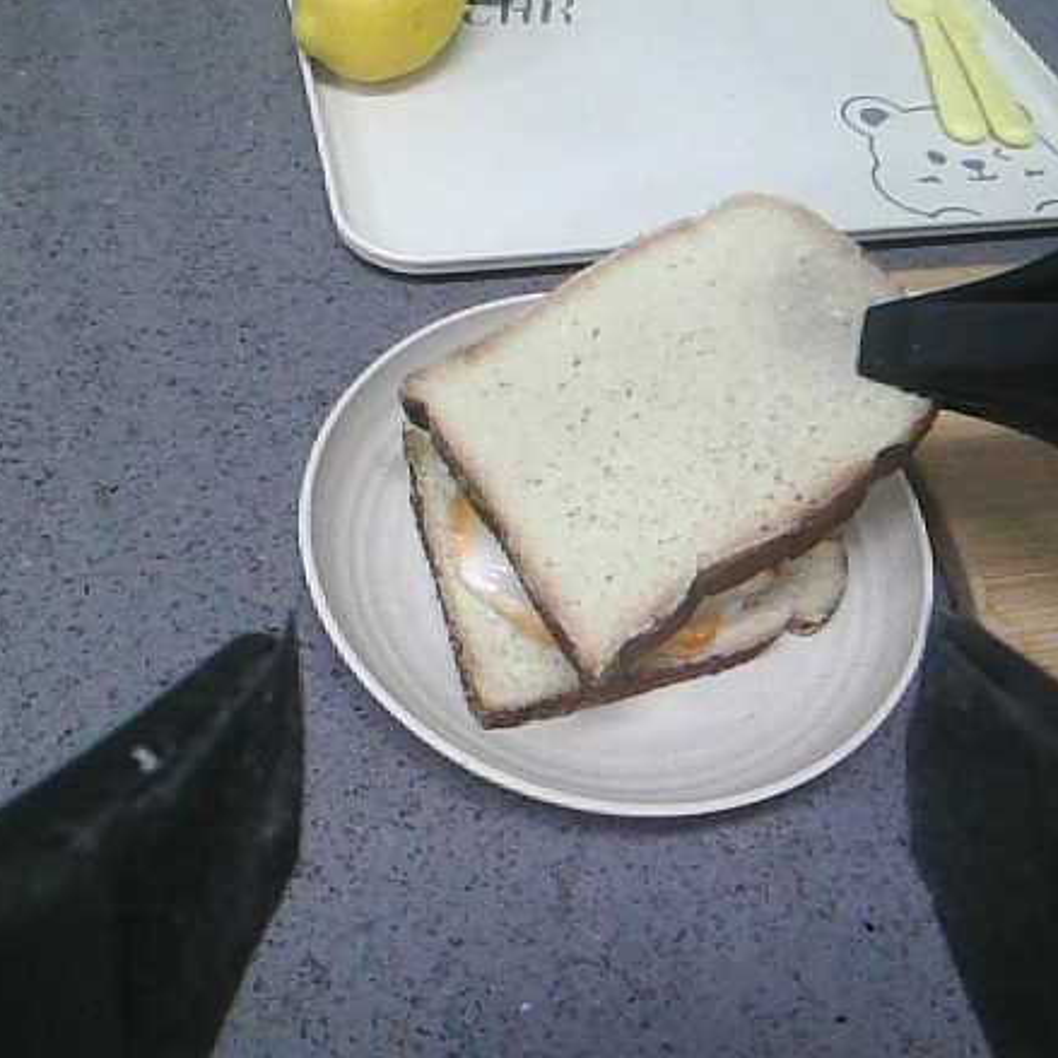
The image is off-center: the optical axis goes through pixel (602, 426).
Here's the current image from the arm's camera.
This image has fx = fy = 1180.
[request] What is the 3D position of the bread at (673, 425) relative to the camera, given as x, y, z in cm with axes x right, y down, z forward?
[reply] (2.1, 0.0, 34.3)
